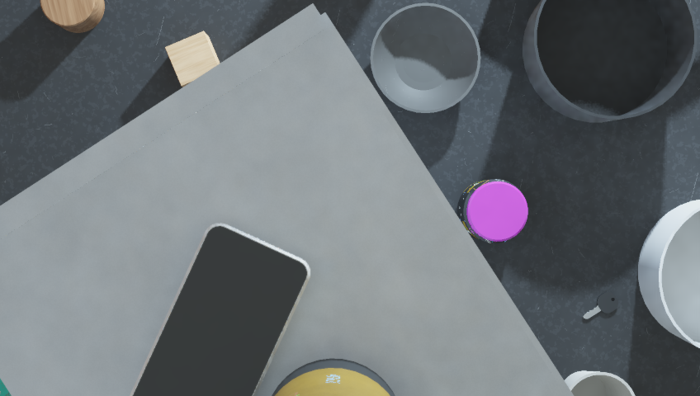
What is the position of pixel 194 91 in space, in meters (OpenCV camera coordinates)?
(-0.098, -0.067, 0.711)

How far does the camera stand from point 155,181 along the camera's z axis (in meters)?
0.712

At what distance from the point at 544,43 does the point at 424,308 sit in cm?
63.0

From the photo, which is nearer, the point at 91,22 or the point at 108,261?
the point at 108,261

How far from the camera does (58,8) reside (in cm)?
122.1

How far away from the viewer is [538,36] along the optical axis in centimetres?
126.7

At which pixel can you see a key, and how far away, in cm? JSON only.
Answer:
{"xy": [603, 304], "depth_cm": 126.8}

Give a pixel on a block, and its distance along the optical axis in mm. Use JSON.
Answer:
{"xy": [192, 57], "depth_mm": 1226}

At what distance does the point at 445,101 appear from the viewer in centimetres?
124.8

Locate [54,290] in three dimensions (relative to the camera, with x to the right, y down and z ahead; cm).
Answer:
(-18.6, 5.8, 71.2)

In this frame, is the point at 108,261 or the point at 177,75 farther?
the point at 177,75

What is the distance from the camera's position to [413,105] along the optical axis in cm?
124.7

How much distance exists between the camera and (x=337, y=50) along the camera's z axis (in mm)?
712

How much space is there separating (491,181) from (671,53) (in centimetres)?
25.9

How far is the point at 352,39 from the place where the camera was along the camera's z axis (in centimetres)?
127.1

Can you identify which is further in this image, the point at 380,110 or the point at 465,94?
the point at 465,94

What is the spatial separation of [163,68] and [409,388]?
0.667 m

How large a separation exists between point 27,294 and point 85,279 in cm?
3.8

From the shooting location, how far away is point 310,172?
0.712 m
